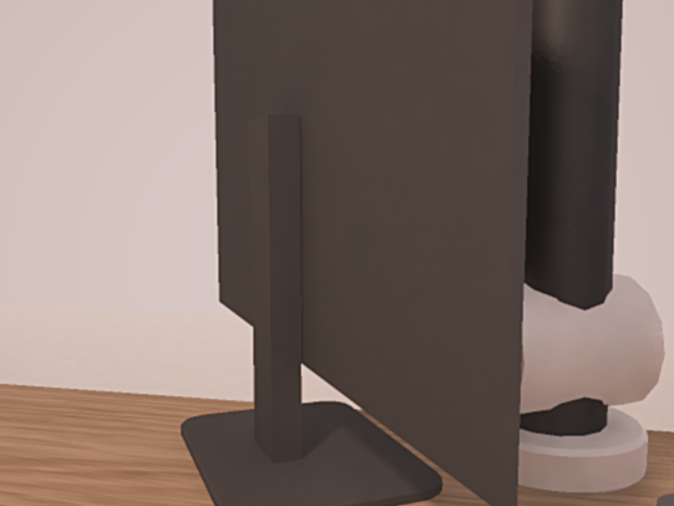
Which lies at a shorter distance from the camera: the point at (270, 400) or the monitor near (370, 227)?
the monitor near (370, 227)
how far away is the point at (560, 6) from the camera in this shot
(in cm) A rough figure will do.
51 centimeters
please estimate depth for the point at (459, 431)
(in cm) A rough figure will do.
33 centimeters
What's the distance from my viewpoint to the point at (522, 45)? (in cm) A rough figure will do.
28 centimeters
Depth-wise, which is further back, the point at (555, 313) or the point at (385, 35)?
the point at (555, 313)
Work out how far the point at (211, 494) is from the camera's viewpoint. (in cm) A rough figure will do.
50 centimeters
